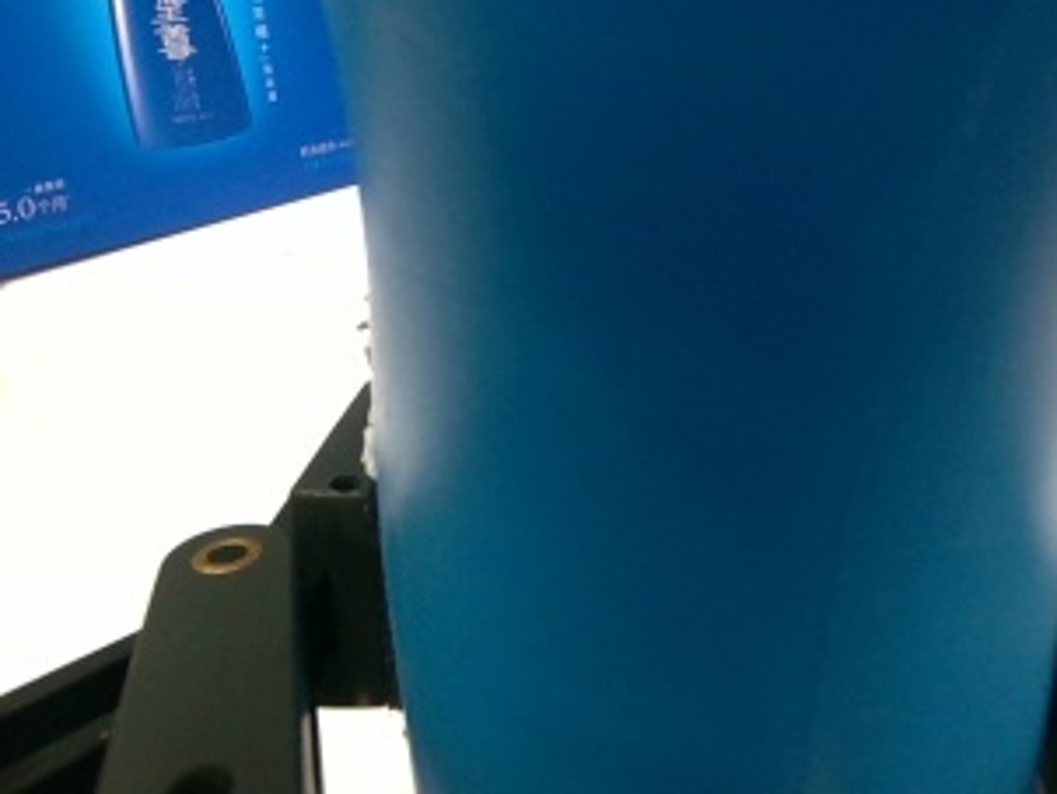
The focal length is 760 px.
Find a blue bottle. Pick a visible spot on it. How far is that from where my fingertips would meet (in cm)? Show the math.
Where the fingertips would meet: at (619, 417), depth ≈ 11.2 cm
Blue bottle: at (176, 50), depth ≈ 39.6 cm
Forward = object depth - fingertip depth = 39.6 - 11.2 = 28.4 cm
Right of the fingertips ≈ -20.9 cm
Down from the fingertips ≈ -17.6 cm
Total distance = √(forward² + right² + down²) = √(28.4² + (-20.9)² + (-17.6)²) = 39.4 cm
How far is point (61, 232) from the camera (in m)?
0.378
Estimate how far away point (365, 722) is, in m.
0.148
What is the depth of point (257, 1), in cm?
42.2
